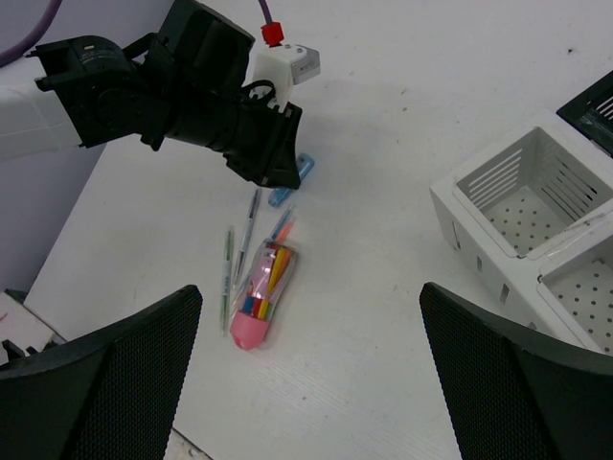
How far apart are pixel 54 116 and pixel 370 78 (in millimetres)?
392

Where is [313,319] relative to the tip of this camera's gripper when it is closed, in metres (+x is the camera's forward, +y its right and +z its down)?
(0.297, 0.001, 0.081)

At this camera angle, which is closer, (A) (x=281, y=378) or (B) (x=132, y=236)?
(A) (x=281, y=378)

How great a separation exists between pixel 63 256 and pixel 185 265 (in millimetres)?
298

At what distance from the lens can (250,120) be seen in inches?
15.36

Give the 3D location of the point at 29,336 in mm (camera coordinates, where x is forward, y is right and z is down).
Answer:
(637, -488, 173)

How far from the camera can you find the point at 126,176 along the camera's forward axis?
678 mm

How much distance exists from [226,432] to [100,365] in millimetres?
427

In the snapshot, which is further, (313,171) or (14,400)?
(313,171)

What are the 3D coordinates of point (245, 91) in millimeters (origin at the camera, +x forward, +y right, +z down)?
(409, -75, -157)

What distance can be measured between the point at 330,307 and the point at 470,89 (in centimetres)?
31.3

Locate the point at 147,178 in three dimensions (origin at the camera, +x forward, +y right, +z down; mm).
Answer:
(653, -291, -100)

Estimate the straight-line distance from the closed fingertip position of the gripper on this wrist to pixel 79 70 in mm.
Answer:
245

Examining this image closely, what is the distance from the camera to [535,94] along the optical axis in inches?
16.63

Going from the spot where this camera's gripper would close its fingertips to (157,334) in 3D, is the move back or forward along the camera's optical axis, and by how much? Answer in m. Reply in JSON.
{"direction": "back", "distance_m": 0.044}

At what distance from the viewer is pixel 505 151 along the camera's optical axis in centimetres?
29.0

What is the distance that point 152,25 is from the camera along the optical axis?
31.49 inches

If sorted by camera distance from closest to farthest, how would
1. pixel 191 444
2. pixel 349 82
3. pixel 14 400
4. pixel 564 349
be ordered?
pixel 14 400 → pixel 564 349 → pixel 191 444 → pixel 349 82

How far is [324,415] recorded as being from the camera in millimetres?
407

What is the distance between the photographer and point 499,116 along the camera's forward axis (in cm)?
43.2

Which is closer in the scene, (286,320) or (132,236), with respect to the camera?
(286,320)

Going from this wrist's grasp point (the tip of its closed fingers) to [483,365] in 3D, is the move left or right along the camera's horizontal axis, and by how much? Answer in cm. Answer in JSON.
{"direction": "right", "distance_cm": 4.4}

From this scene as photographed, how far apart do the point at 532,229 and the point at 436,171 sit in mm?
127

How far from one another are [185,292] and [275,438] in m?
0.36

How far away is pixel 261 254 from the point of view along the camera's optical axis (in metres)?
0.45

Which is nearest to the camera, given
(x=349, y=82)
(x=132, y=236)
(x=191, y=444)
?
(x=191, y=444)

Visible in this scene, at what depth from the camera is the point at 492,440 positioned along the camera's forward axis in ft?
0.29
